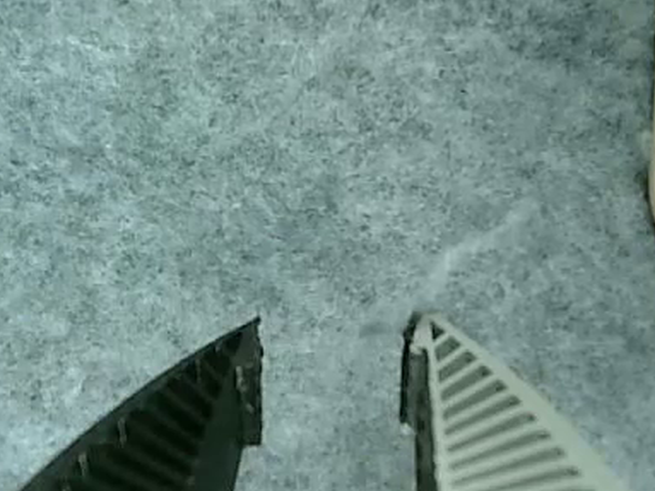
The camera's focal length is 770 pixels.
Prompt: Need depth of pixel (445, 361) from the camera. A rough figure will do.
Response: 12 cm

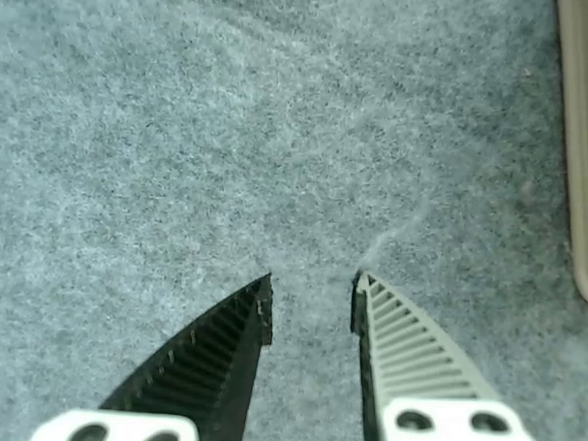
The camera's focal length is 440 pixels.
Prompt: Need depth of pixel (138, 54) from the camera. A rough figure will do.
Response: 15 cm

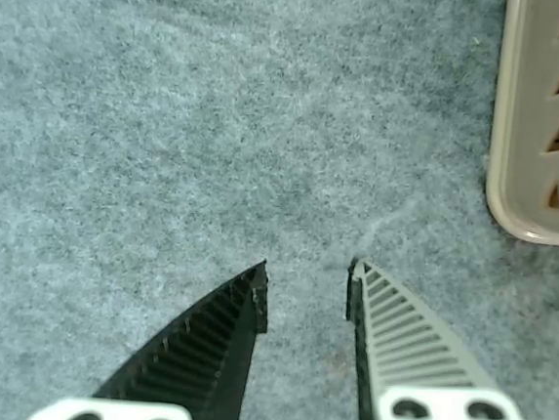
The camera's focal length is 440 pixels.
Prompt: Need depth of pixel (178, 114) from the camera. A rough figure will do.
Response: 15 cm

